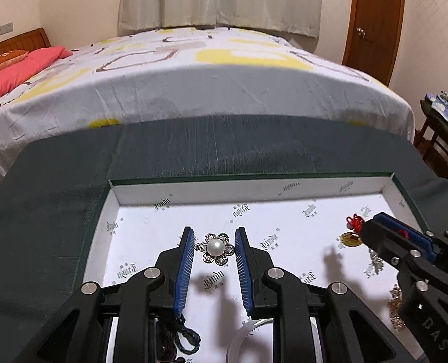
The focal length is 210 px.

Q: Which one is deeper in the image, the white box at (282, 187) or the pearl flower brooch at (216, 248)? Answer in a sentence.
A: From the camera's viewpoint, the farther of the pearl flower brooch at (216, 248) and the white box at (282, 187) is the white box.
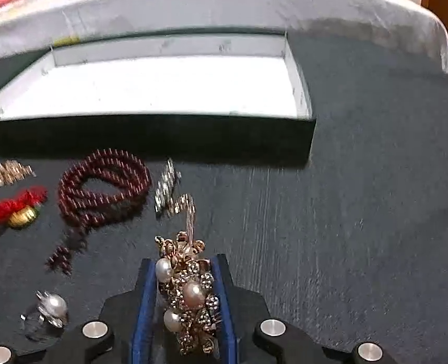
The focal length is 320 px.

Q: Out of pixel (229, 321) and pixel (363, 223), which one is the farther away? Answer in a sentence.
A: For pixel (229, 321) versus pixel (363, 223), the deeper object is pixel (363, 223).
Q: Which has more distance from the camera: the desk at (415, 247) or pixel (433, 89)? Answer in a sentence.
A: Out of pixel (433, 89) and the desk at (415, 247), the one further from the camera is pixel (433, 89).
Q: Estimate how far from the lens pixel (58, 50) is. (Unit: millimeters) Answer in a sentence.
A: Looking through the camera, pixel (58, 50) is about 385 millimetres away.
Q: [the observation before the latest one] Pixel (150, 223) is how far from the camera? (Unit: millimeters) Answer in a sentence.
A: Pixel (150, 223) has a depth from the camera of 184 millimetres.
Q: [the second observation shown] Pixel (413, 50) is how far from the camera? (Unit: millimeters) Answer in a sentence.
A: By my estimate, pixel (413, 50) is 547 millimetres from the camera.
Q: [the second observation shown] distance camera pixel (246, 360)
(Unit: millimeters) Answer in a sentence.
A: Looking through the camera, pixel (246, 360) is about 68 millimetres away.
